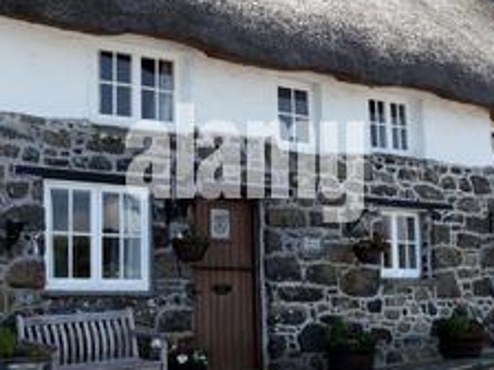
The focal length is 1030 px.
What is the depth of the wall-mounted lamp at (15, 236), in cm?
997.7
